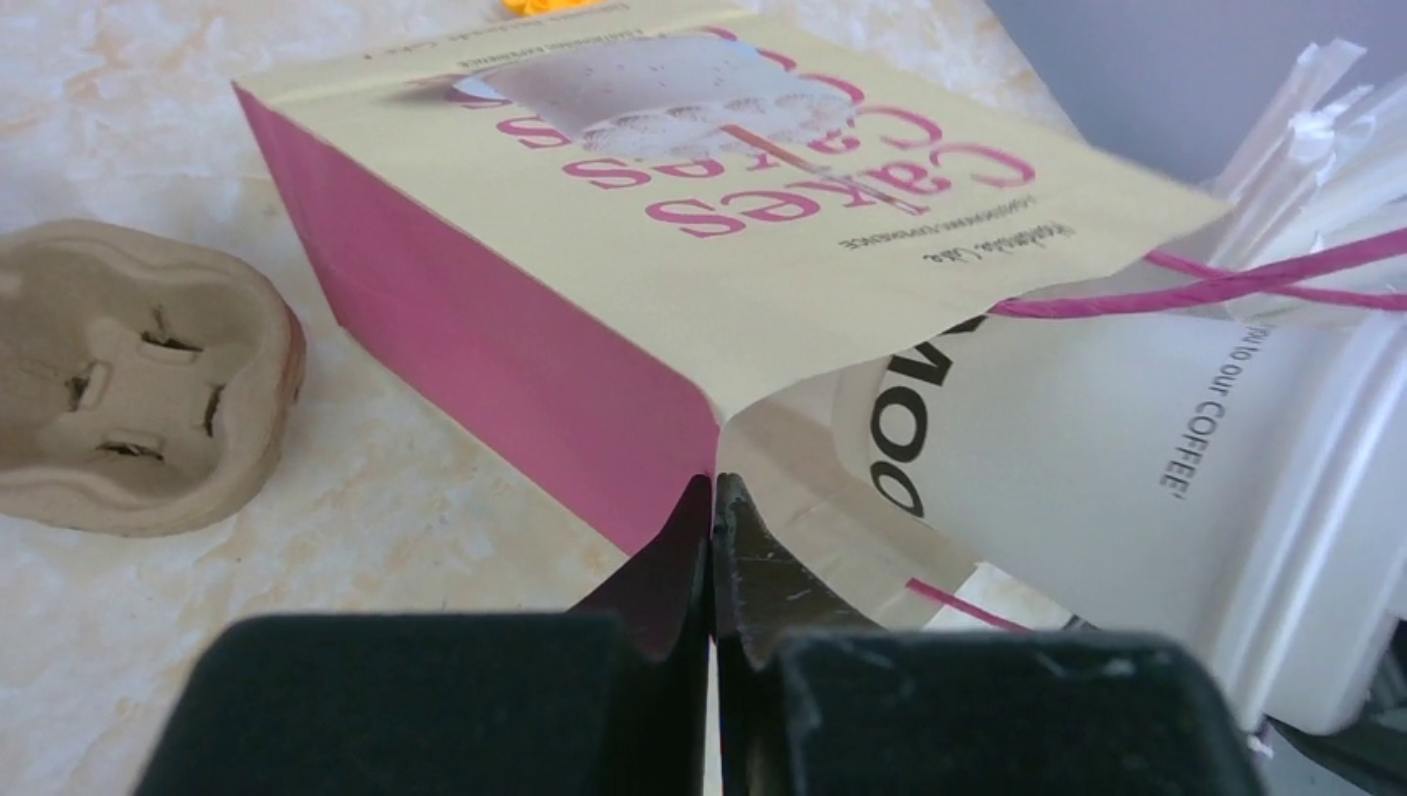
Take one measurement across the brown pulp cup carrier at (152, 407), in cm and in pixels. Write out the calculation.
Physical size ≈ 10.9 cm
Edges: (152, 236), (152, 536)
Size in the image = 536 − 236 = 300 px
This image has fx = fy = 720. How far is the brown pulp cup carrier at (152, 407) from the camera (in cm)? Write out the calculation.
Depth = focal length × physical size / size in the image = 720 × 10.9 / 300 = 26.2 cm
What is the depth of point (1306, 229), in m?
0.32
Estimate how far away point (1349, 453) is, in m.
0.12
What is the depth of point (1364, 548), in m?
0.12
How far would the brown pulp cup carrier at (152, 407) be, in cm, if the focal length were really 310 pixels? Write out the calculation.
Depth = focal length × physical size / size in the image = 310 × 10.9 / 300 = 11.3 cm
